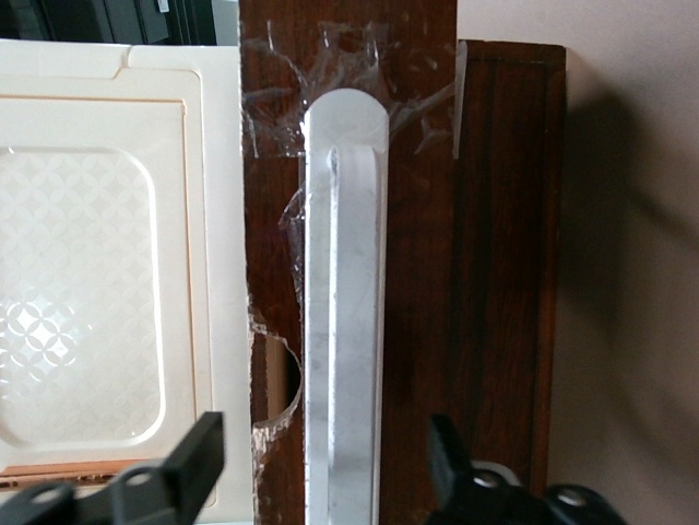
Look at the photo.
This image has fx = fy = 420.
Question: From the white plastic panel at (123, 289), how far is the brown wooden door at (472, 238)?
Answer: Around 9.8 in.

